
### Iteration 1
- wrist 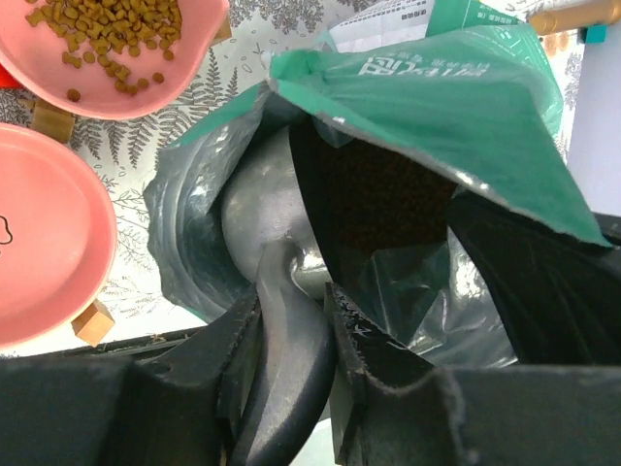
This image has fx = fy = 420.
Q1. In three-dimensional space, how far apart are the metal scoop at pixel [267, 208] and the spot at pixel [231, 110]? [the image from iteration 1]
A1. 36 mm


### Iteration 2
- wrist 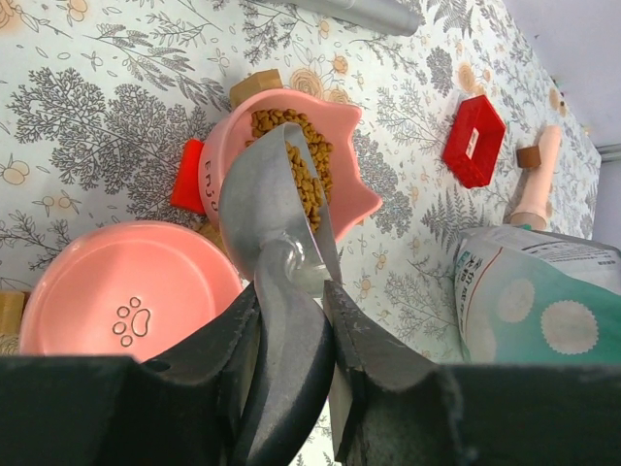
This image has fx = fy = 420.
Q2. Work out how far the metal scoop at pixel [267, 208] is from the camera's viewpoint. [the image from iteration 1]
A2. 151 mm


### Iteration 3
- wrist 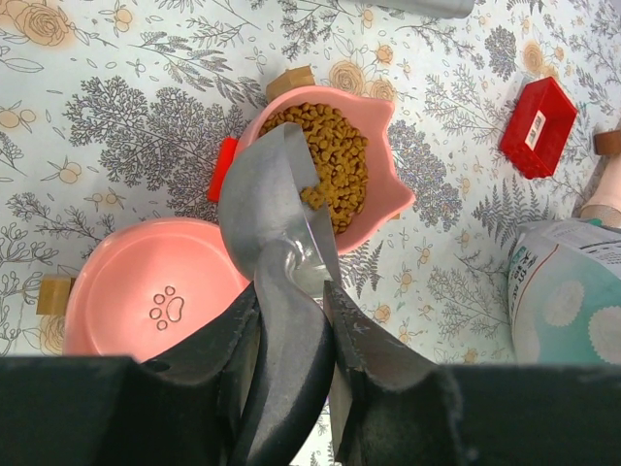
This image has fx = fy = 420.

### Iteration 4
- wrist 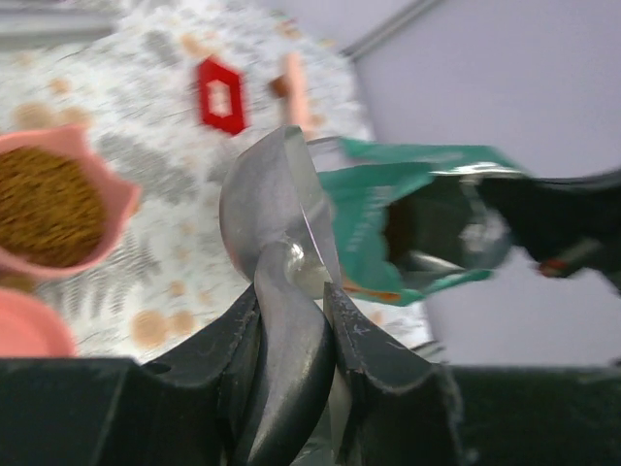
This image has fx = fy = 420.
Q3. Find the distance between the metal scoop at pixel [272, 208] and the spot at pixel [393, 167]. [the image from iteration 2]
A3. 327 mm

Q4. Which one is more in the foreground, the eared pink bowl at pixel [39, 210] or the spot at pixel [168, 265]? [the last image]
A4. The eared pink bowl at pixel [39, 210]

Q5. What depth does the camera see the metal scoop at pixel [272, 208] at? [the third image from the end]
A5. 159 mm

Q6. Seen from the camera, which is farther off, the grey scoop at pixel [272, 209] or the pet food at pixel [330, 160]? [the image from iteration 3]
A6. The pet food

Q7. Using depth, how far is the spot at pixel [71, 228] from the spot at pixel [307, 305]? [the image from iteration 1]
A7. 215 mm

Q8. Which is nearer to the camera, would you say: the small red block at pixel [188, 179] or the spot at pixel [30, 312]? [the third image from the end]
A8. The spot at pixel [30, 312]

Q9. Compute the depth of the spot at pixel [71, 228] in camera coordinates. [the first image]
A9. 263 mm

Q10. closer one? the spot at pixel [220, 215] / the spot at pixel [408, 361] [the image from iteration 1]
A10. The spot at pixel [408, 361]

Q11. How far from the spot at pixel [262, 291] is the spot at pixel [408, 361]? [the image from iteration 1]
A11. 55 mm

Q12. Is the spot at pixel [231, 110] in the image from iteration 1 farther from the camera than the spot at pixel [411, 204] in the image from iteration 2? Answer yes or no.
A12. No

